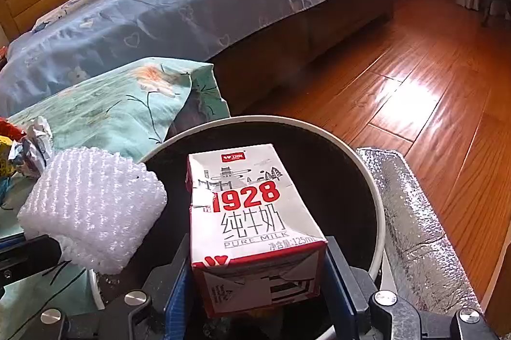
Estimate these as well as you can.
### In the real world, how wide is the red-and-grey milk carton at (251,225)? Answer in cm. No need to be exact.
A gripper closing on the red-and-grey milk carton at (251,225) needs an opening of about 5 cm.

